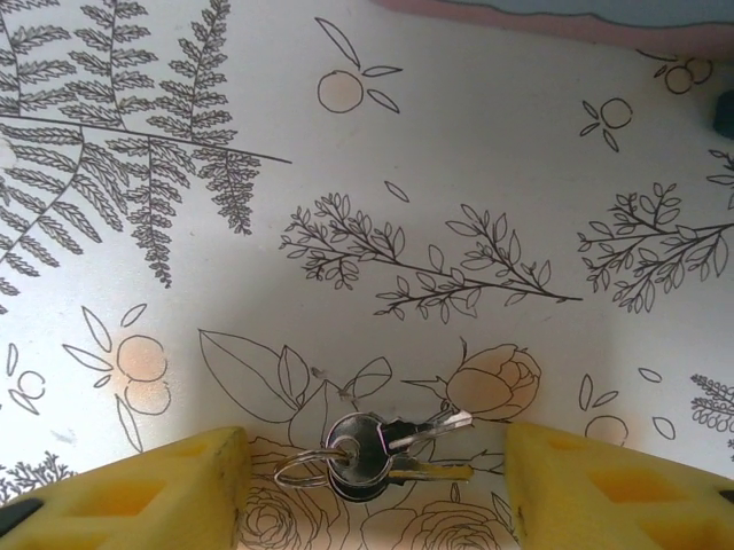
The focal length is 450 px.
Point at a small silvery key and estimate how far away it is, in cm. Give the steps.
Pixel: (365, 455)
Opposite edges: (372, 414), (373, 497)
Size in the image = sqrt((373 - 372)^2 + (497 - 414)^2) = 83 px
Real size ≈ 1.7 cm
Distance = focal length * real size / size in the image = 450 * 1.7 / 83 = 9.2 cm
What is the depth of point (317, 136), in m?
0.085
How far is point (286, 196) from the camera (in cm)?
8.7
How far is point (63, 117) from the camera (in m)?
0.085
